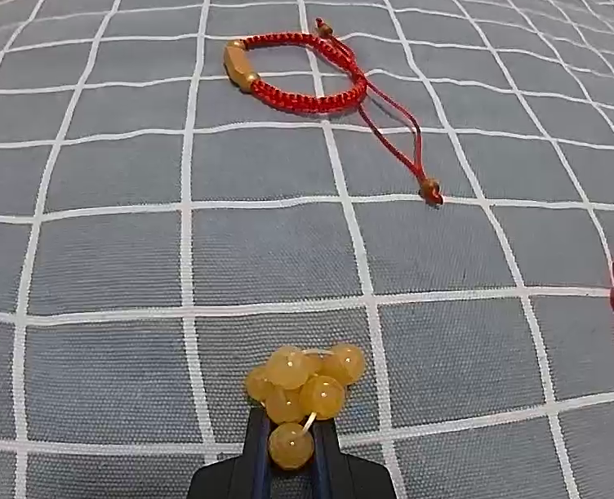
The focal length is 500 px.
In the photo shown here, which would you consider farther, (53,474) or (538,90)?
(538,90)

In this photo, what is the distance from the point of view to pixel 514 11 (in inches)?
11.24

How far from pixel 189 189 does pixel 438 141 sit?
0.305 feet

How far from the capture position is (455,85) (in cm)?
21.0

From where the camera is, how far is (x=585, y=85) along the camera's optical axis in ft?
0.78

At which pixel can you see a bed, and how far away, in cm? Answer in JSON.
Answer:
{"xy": [127, 178], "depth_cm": 15.6}

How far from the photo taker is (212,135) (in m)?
0.17

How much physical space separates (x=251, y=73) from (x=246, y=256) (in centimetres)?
8.5

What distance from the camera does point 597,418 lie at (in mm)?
125

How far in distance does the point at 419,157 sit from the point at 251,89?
0.222ft

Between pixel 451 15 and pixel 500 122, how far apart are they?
4.13 inches

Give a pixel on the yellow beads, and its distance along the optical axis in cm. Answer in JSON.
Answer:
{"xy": [304, 393], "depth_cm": 11.0}

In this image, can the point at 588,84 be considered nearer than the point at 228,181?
No

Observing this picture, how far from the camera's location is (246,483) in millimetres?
86

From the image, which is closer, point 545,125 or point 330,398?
point 330,398

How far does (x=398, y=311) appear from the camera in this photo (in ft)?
0.45

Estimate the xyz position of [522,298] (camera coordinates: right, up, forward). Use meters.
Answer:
(0.066, -0.014, 0.145)

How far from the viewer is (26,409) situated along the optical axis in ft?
0.36

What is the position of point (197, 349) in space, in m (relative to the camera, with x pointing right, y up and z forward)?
(-0.028, -0.025, 0.125)
